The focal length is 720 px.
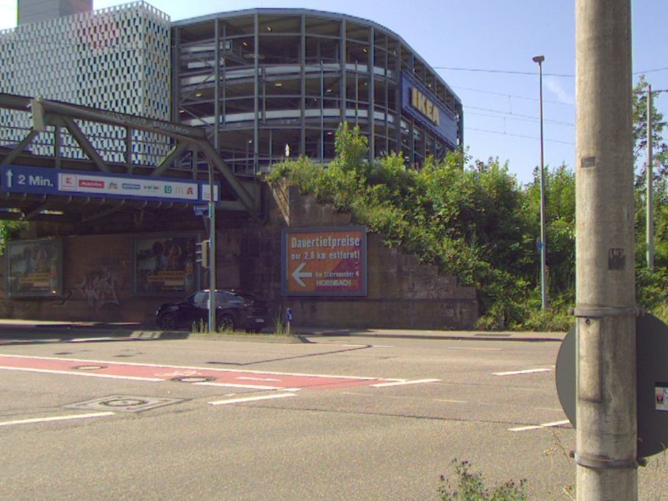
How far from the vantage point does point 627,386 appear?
294 centimetres

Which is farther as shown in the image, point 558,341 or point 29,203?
point 29,203

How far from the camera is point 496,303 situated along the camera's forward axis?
92.5 ft

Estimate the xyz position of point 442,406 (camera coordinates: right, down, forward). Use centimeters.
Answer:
(144, 201, 968)

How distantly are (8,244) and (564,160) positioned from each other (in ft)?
129

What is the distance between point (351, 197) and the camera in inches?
1259

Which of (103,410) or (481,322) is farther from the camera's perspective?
(481,322)

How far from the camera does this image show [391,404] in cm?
994

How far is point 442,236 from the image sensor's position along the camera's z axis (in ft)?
101

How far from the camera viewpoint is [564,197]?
2.93 metres

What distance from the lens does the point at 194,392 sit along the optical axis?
37.5ft

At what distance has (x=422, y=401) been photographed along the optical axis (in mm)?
10144

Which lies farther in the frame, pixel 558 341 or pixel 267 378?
pixel 267 378

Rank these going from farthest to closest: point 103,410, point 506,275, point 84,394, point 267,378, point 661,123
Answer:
point 661,123 > point 506,275 > point 267,378 > point 84,394 > point 103,410

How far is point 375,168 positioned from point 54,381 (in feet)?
76.6

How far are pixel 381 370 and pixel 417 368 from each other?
2.84ft

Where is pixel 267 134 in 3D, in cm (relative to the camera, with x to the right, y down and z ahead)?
(-712, -1191, 7777)

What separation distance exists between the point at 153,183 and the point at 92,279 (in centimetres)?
820

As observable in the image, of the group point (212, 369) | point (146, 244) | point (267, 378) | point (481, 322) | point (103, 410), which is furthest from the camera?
point (146, 244)

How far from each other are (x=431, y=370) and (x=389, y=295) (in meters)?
16.0

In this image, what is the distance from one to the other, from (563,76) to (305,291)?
92.9 feet

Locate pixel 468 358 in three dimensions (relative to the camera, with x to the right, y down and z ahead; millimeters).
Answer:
(3043, 2343, 16416)

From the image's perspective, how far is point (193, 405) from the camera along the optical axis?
10200 millimetres
